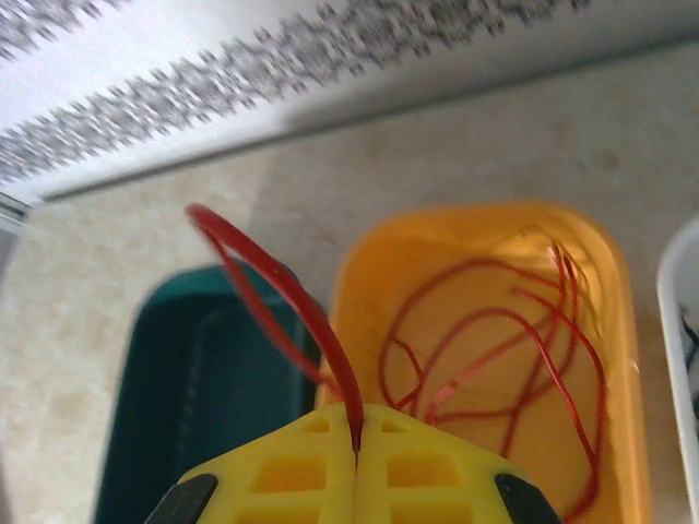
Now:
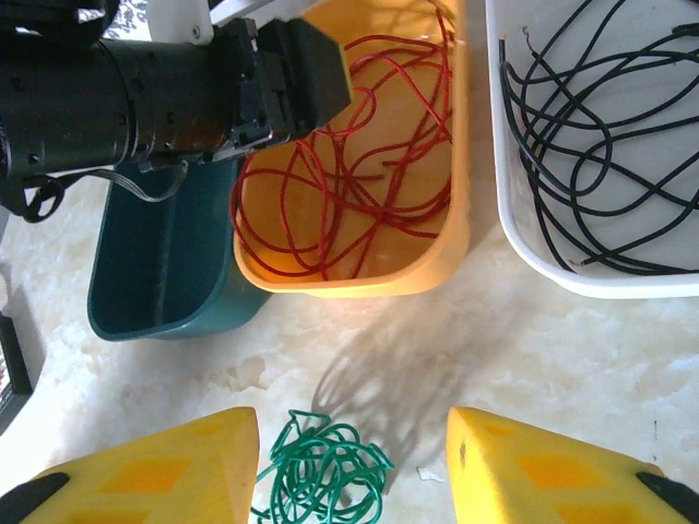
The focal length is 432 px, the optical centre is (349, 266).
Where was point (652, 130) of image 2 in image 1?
out of view
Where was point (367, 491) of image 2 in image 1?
out of view
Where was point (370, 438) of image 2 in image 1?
out of view
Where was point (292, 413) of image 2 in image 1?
out of view
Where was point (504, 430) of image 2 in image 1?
on the gripper
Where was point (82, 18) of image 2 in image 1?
out of view
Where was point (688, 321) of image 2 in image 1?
out of view
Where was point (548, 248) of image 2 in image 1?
out of view
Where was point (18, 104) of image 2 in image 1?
moved
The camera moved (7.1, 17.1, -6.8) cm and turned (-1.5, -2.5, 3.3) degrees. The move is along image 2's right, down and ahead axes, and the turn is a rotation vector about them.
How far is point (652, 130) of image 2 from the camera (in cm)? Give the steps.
Same point in image 1: out of view, so can't triangulate
Estimated depth ~ 25.2 cm
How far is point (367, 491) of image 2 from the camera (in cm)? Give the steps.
Same point in image 1: out of view, so can't triangulate
Estimated depth ~ 27.1 cm
